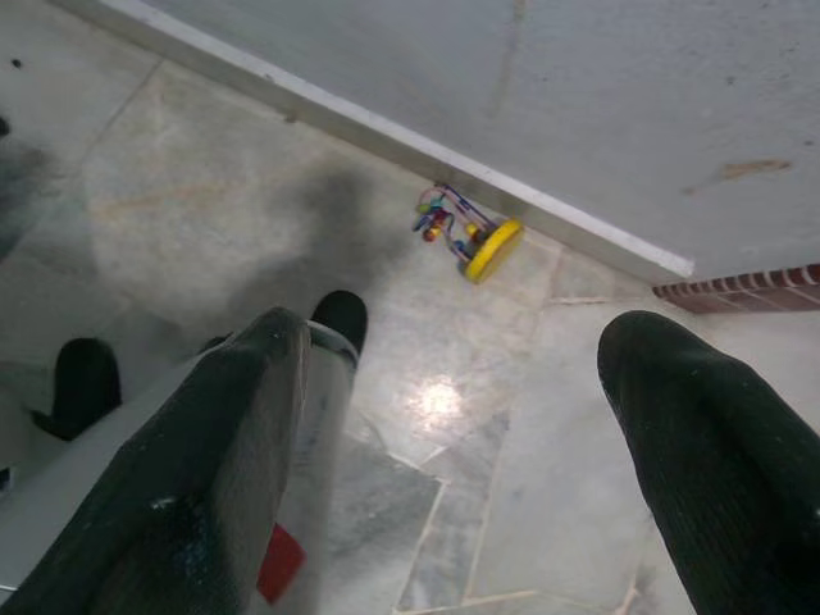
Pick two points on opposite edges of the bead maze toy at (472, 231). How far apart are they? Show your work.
Actual size ~ 12.7 cm
Opposite edges: (426, 191), (504, 259)
Size in the image = sqrt((504 - 426)**2 + (259 - 191)**2) = 103 px
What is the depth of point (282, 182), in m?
0.635
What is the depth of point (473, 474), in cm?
62.9
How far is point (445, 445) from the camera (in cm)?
62.9
